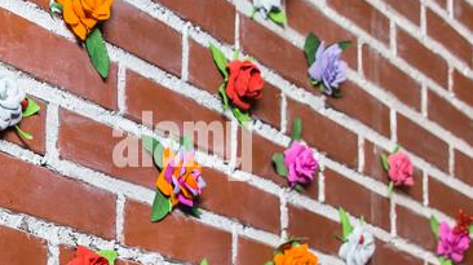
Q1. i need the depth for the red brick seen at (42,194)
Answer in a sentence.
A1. The depth of the red brick seen at (42,194) is 1.85 metres.

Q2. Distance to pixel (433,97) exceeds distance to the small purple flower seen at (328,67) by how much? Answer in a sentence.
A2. The range offset of pixel (433,97) beyond the small purple flower seen at (328,67) is 0.37 metres.

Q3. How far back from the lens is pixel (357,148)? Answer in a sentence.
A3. Seen from the camera, pixel (357,148) lies at a depth of 2.50 metres.

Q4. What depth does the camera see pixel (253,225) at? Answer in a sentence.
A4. The camera is separated from pixel (253,225) by 2.21 metres.

